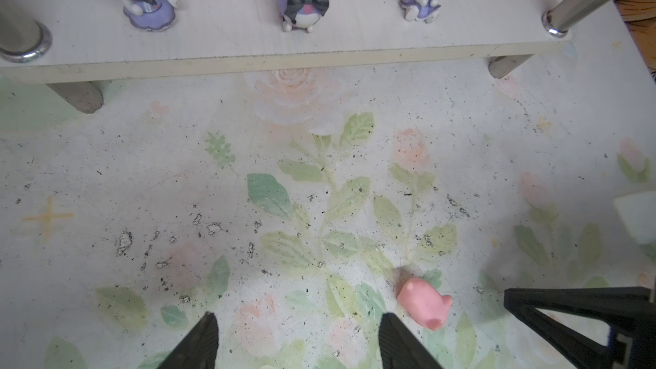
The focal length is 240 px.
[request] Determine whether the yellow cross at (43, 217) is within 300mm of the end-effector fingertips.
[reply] yes
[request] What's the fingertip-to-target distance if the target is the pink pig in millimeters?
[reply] roughly 165mm
